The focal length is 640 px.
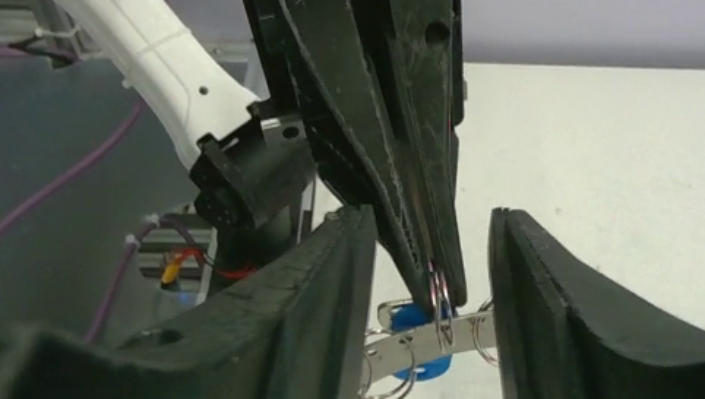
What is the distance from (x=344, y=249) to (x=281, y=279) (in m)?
0.02

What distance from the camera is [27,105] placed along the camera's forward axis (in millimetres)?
724

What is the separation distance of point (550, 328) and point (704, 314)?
22.03 inches

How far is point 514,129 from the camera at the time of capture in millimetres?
693

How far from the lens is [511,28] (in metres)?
0.74

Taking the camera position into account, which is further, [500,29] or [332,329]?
[500,29]

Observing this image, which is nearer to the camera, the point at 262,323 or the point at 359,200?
the point at 262,323

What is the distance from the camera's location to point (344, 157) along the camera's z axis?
0.671 feet

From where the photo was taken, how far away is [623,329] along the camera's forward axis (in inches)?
2.91

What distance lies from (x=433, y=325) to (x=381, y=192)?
0.04 m

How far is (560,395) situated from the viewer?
71 mm

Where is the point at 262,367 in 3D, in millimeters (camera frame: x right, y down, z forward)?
(-8, 16, 65)

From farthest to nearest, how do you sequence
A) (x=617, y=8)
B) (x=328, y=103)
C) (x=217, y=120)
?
1. (x=617, y=8)
2. (x=217, y=120)
3. (x=328, y=103)

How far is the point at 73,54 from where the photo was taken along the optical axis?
76.3 centimetres

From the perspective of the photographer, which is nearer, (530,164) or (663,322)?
(663,322)

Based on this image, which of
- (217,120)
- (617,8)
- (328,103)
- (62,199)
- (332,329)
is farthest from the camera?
(617,8)

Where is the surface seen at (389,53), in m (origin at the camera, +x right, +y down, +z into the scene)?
(0.011, -0.043, 0.184)

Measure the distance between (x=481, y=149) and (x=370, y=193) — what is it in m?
0.49

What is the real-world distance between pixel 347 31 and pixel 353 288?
85mm

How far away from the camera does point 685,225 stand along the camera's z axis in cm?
60.6

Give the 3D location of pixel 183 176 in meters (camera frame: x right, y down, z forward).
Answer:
(-0.163, -0.025, 0.656)

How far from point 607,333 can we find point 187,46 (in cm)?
46.3

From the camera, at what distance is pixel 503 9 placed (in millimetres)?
721
